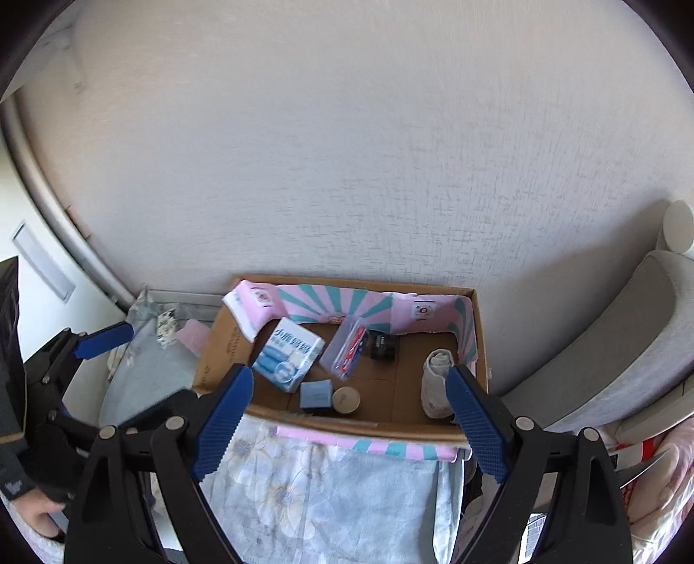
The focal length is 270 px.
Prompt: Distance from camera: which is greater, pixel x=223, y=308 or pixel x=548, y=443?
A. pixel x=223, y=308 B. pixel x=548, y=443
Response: A. pixel x=223, y=308

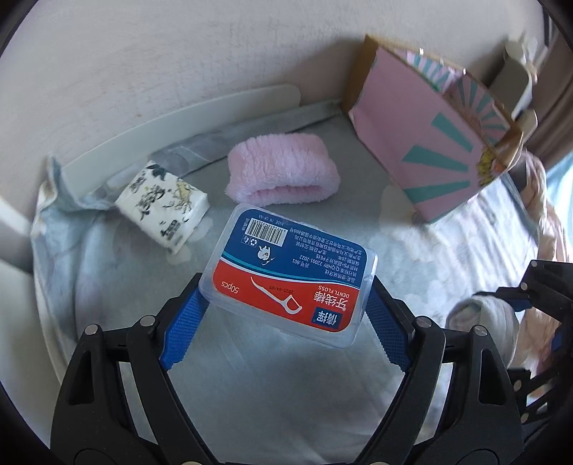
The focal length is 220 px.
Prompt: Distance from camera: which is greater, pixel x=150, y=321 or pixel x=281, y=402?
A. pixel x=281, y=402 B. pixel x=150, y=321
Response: A. pixel x=281, y=402

